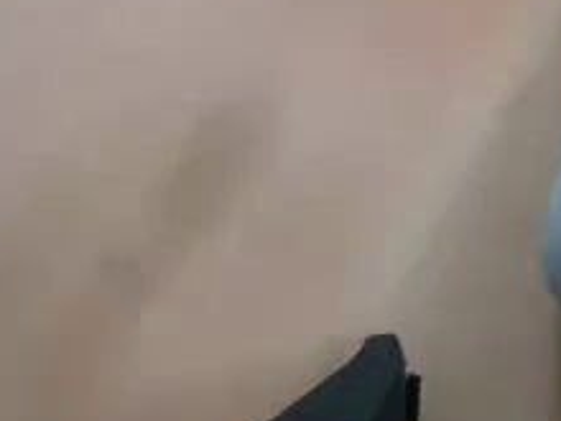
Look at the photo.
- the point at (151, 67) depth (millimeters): 112
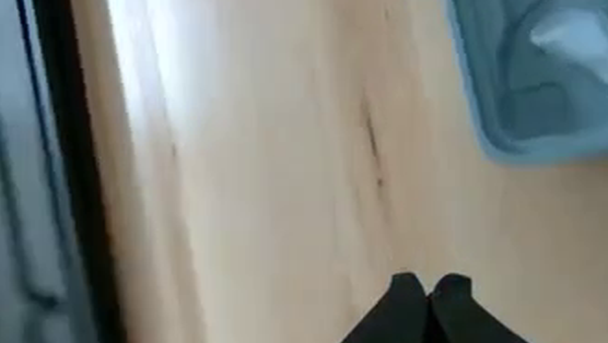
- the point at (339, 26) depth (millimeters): 235
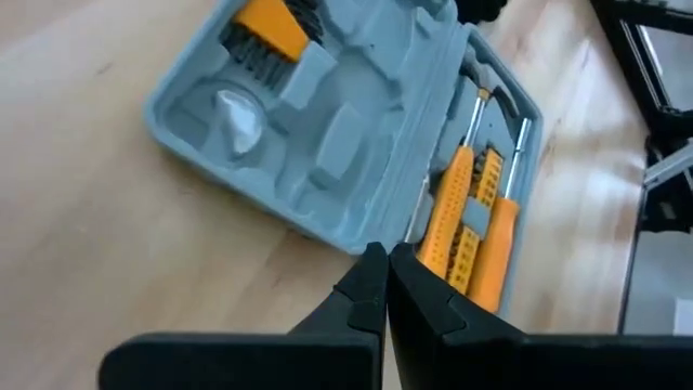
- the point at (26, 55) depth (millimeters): 134
